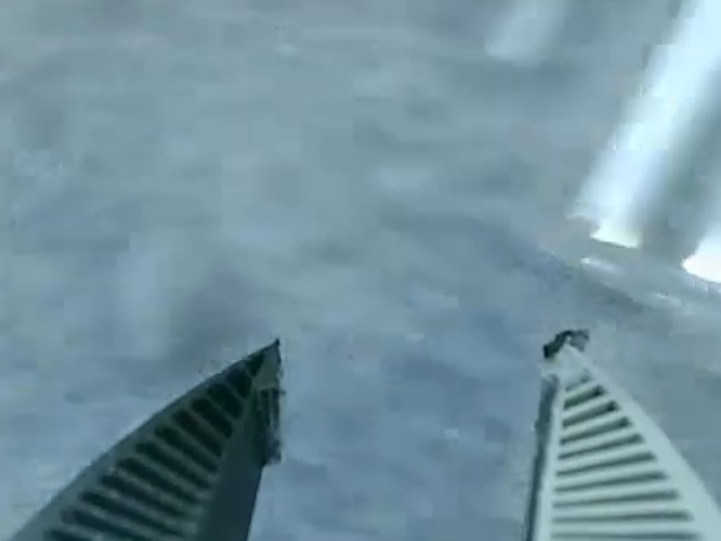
In this image, the depth of point (x=477, y=145) is roughly 13.9 cm.
The distance between the camera and point (x=631, y=515) comes out to 8.9 cm.
The distance from point (x=417, y=204) to point (x=201, y=282) is 4.7 cm.
Looking through the camera, point (x=505, y=262) is about 13.7 cm away.
The depth at point (x=367, y=140) is 14.4 cm.
Going straight from point (x=631, y=515) to point (x=367, y=140) covers 8.2 cm.
The depth at point (x=201, y=282) is 15.2 cm.
The z-distance from the camera to point (x=417, y=204) is 14.1 cm.
